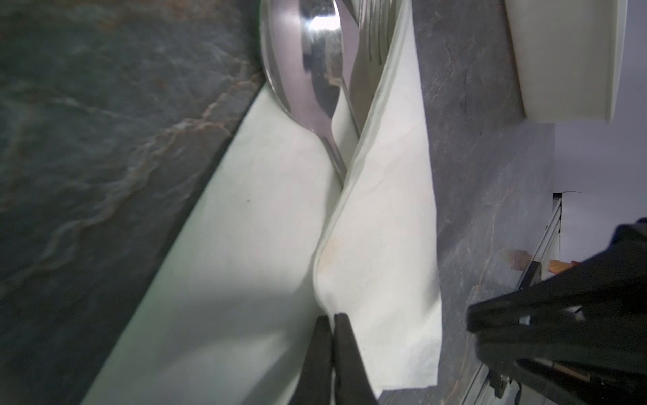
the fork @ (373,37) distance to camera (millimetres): 99
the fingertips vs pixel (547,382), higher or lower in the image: higher
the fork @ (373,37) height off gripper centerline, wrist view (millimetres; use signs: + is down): -102
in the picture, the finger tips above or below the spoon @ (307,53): below
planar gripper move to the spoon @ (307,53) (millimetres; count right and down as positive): -6, -95
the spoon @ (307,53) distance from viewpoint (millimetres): 80
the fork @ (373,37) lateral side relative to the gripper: right
